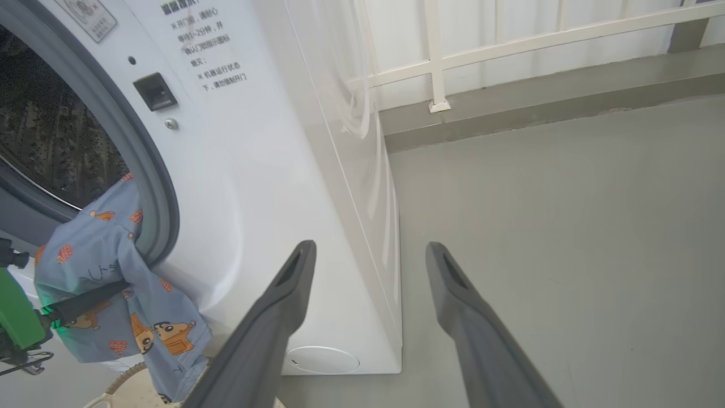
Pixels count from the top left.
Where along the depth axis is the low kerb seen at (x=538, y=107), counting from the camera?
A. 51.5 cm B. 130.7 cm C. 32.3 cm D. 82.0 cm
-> D
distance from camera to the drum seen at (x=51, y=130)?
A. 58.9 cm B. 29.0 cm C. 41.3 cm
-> C
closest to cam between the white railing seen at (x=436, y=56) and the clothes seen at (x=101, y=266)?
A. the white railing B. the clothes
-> B
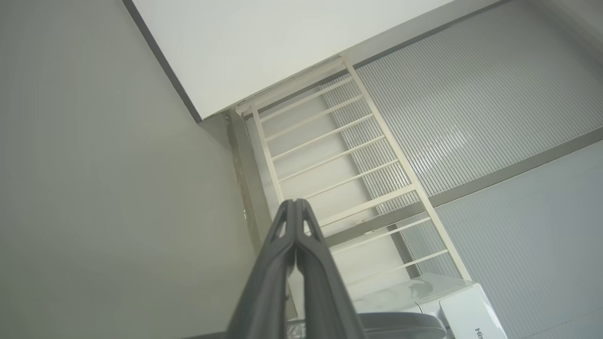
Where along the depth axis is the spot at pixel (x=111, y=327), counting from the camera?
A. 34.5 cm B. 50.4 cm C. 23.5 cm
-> B
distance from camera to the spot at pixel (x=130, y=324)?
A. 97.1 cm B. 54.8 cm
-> B
